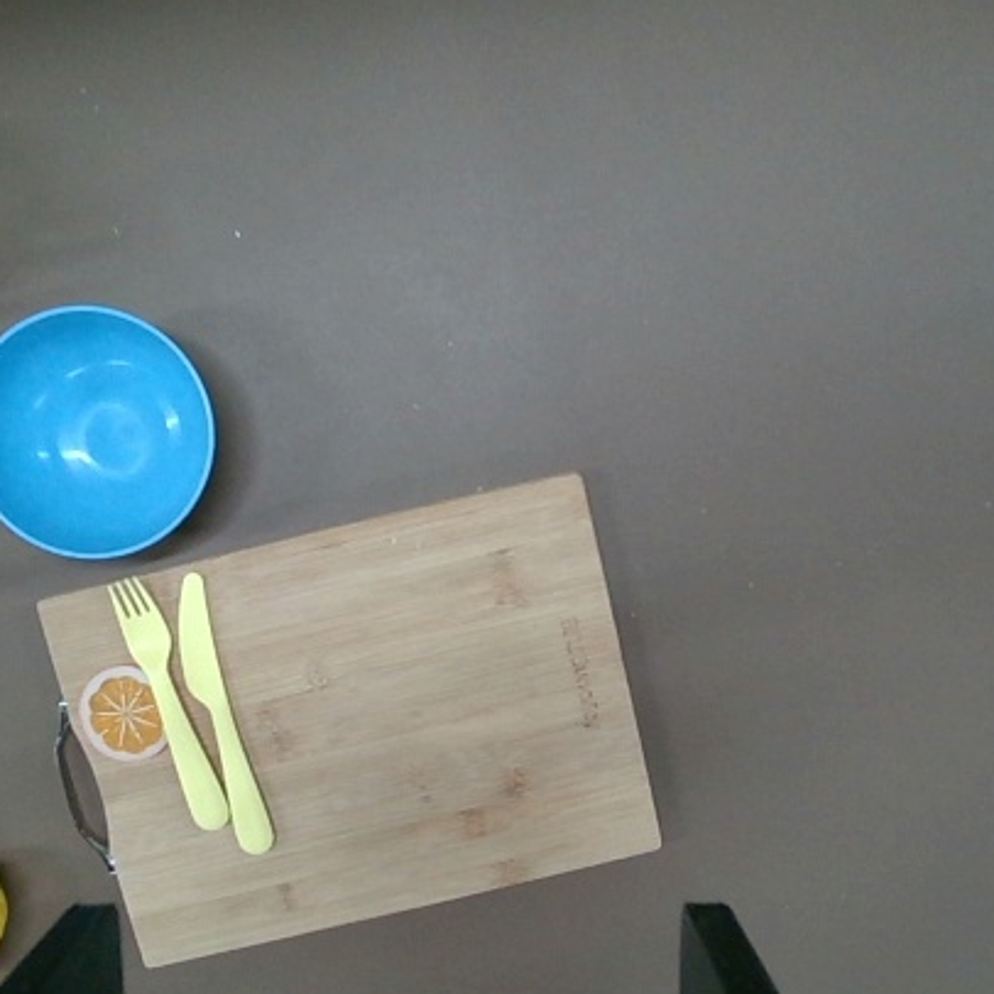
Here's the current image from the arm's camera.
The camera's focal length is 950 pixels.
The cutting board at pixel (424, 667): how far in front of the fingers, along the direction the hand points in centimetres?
39.9 cm.
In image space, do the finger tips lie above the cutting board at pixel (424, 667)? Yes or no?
No.
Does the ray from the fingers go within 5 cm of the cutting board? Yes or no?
Yes.
